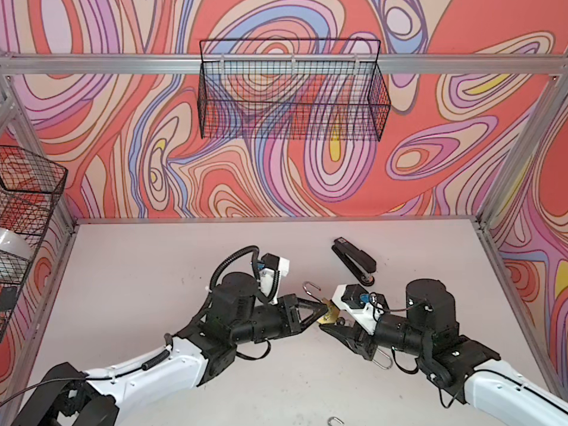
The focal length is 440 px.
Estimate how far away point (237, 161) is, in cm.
114.6
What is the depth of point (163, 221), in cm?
128.0
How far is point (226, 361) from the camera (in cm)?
66.1
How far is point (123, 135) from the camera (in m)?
1.08
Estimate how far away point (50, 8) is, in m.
0.85
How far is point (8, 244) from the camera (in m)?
0.75
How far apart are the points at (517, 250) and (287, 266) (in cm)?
72.9
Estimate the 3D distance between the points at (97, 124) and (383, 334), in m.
0.81
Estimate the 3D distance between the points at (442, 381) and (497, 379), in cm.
7.3
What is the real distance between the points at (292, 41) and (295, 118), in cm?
17.5
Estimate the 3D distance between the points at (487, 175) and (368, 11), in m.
0.58
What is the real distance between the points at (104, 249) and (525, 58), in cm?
118.5
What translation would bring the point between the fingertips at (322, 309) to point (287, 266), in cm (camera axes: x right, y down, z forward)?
-6.6, -7.9, -2.0
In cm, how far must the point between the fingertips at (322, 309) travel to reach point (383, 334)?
12.8
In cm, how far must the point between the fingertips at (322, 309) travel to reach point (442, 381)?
24.9
